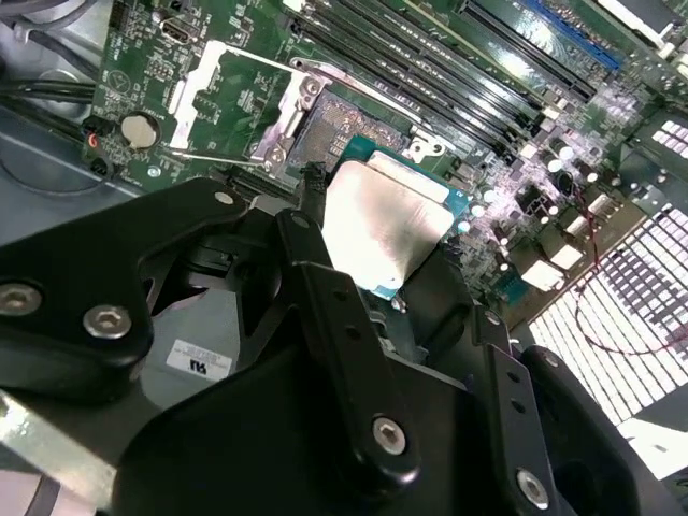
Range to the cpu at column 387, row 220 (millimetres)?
Roughly 143 mm
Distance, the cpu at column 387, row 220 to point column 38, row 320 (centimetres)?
Roughly 10.6 cm
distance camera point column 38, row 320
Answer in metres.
Roughly 0.056 m
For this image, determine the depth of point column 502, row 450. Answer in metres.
Roughly 0.070 m
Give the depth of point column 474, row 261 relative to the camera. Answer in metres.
Roughly 0.305 m
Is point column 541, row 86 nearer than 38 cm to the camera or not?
Yes
